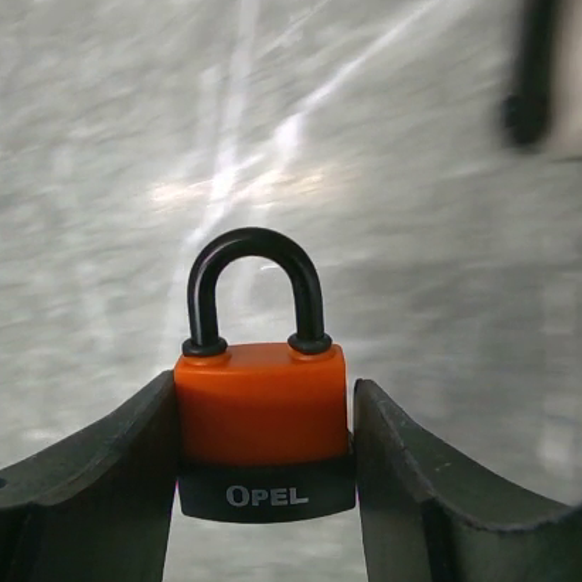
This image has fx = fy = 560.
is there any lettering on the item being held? yes, near the bottom
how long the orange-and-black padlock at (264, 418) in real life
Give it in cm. about 7.1 centimetres
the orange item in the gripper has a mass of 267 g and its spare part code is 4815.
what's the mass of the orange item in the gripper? 267 g
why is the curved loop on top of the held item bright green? it isn't green, the loop is black.
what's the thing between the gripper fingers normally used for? locking things shut
